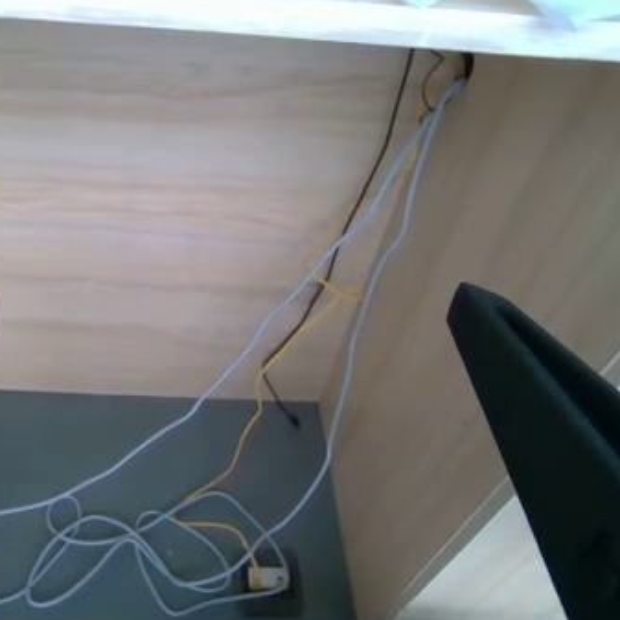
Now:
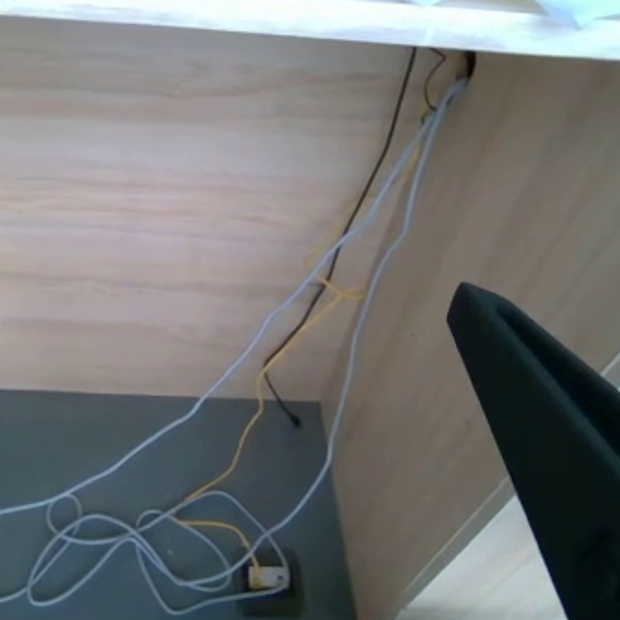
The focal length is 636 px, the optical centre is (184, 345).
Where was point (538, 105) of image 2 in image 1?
[536, 106]
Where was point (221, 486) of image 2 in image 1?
[220, 487]
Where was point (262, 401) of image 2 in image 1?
[261, 402]
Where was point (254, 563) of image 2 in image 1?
[254, 564]
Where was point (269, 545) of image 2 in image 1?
[268, 546]
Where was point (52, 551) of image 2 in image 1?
[51, 551]
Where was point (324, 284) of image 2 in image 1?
[323, 284]
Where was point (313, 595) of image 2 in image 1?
[312, 595]
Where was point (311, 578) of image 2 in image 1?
[311, 579]
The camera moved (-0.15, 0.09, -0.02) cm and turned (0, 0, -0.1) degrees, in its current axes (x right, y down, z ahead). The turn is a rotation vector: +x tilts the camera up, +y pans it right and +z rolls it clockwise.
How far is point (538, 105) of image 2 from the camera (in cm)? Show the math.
Same point in image 1: (536, 106)
Lens distortion: small
Without the rotation = (536, 106) rotated by (0, 0, 0.1) degrees = (536, 107)
Disparity in x = 536 - 538 = -2 px, too small to triangulate
Depth by eye ≈ 64.1 cm
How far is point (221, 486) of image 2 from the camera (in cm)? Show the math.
Same point in image 1: (220, 487)
Lens distortion: small
Without the rotation = (220, 487) rotated by (0, 0, 0.1) degrees = (220, 487)
Disparity in x = 220 - 221 = -1 px, too small to triangulate
Depth by eye ≈ 117.8 cm
